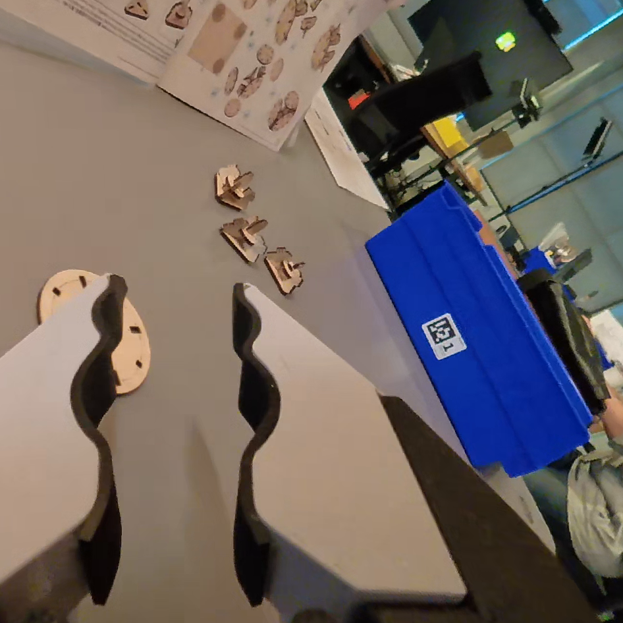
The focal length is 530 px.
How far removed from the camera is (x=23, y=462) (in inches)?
2.80

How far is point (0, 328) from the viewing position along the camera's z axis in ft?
0.50

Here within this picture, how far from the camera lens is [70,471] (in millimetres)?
71

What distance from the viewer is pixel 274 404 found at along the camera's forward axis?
96 mm

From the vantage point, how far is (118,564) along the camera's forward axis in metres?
0.14

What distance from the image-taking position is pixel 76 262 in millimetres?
200

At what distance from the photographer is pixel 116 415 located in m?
0.18

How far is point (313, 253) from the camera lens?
1.545 ft
